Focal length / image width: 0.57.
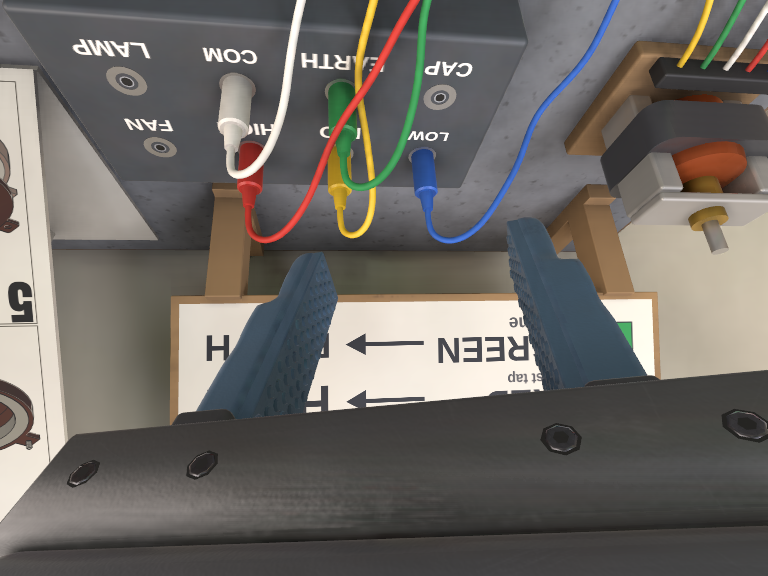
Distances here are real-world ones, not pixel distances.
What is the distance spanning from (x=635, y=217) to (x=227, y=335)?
0.273 m

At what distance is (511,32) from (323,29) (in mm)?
81

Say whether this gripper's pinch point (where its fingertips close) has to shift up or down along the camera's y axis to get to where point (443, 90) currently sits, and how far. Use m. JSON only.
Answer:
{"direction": "up", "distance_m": 0.086}

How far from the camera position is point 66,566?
0.056m

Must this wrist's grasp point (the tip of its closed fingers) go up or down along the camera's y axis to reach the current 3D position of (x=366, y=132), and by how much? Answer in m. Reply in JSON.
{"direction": "up", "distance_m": 0.063}

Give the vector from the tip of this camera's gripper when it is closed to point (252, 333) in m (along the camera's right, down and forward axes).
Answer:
(-0.046, 0.021, -0.035)

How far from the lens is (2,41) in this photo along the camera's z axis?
0.746ft

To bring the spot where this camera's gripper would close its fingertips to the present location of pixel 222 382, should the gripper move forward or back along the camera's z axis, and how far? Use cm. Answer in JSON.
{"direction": "back", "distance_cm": 5.0}

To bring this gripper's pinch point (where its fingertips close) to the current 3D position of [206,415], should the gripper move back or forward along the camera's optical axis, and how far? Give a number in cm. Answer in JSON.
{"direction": "back", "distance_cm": 6.3}

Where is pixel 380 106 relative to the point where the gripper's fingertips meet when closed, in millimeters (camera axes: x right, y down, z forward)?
(-13, -82, 71)

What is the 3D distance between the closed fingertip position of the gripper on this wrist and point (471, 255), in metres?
0.361

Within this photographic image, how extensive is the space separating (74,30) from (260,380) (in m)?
0.173

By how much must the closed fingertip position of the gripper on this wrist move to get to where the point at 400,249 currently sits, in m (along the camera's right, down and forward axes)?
(0.006, -0.031, 0.314)

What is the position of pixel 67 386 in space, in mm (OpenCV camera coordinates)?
(-283, 88, 400)

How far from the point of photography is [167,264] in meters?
0.455

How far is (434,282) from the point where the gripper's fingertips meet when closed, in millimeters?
334

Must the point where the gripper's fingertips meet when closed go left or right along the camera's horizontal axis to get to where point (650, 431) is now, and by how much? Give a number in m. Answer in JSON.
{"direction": "right", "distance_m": 0.021}

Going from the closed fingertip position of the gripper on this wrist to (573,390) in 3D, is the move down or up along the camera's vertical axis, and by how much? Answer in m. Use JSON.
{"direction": "down", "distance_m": 0.023}

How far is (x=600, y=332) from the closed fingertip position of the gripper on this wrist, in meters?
0.073

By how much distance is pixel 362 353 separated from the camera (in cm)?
32.5
